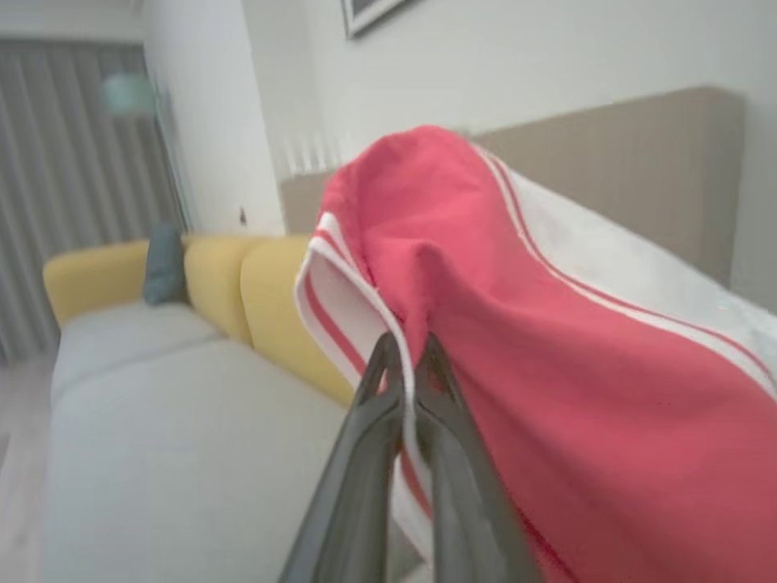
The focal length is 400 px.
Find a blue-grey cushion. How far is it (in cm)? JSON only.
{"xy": [166, 274], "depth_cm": 204.5}
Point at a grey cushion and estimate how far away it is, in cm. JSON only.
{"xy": [116, 337], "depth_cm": 160.1}
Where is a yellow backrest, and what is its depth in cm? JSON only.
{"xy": [285, 342], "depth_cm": 119.4}
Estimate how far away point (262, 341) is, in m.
1.37
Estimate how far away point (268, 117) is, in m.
1.65
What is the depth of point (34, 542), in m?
1.03
